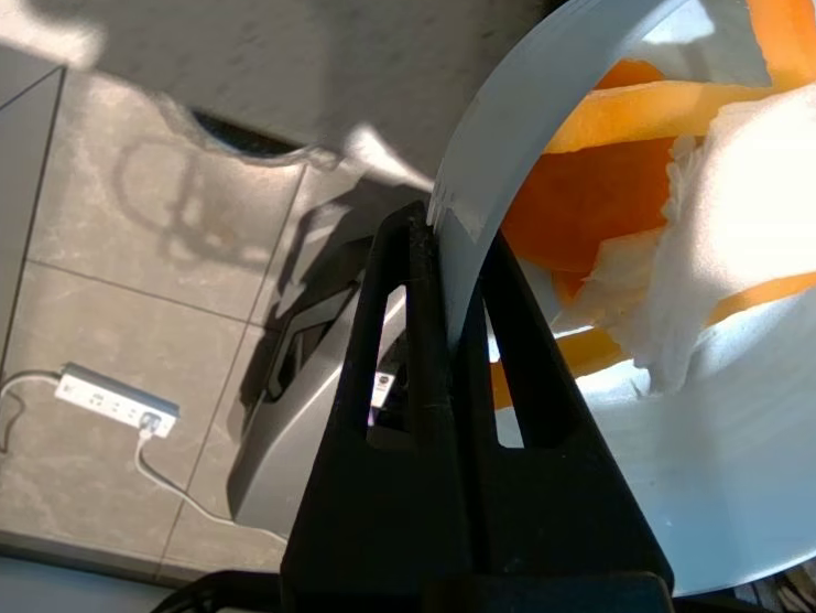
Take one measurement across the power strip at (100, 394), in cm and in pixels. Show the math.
True size ≈ 21.2 cm
Edge pixels: (59, 378), (174, 423)
Size in the image = √((174 - 59)² + (423 - 378)²) = 123 px
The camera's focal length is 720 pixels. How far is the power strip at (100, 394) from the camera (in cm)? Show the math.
Depth = focal length × true size / size in the image = 720 × 21.2 / 123 = 124.1 cm
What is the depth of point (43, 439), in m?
1.32
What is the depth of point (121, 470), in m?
1.37
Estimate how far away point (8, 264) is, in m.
0.98
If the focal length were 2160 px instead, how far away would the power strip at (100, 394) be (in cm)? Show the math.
Depth = focal length × true size / size in the image = 2160 × 21.2 / 123 = 372.3 cm
